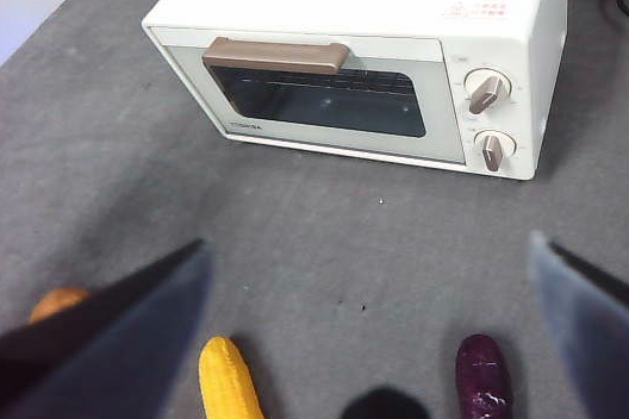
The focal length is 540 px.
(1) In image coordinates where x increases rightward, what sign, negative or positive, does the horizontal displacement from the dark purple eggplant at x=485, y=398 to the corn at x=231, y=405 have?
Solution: negative
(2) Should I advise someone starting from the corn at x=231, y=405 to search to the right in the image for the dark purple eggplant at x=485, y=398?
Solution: yes
